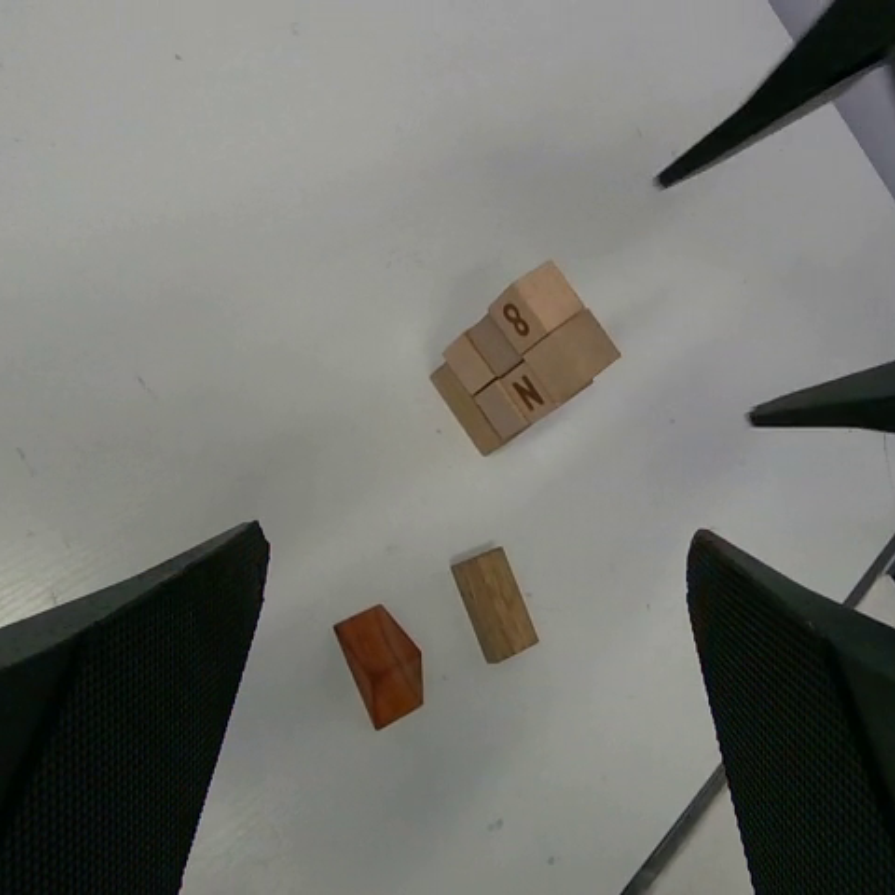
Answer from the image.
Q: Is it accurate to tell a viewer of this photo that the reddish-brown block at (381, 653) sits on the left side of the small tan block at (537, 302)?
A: Yes.
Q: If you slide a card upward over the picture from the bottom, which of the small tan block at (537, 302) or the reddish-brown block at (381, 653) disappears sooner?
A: The reddish-brown block.
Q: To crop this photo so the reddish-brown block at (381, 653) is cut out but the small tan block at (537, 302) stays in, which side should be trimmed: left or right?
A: Left.
